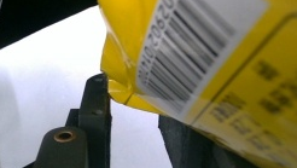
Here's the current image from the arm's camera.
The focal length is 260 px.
### Q: distance between the spot at pixel 94,113 and the spot at pixel 158,49?
[A] 2.0 cm
[B] 3.2 cm
[C] 1.3 cm
[B]

### Of the spot at pixel 221,155 and the spot at pixel 134,158, is the latter farther from the camera?
[A] Yes
[B] No
[A]

### depth of the spot at pixel 34,94
[A] 19.6 cm
[B] 29.7 cm
[B]

### What distance separates the spot at pixel 88,56 from the spot at pixel 134,158?
[A] 4.3 cm
[B] 15.1 cm
[C] 8.0 cm
[B]

### how far is it the spot at pixel 221,155 to the spot at pixel 185,153
1.4 cm

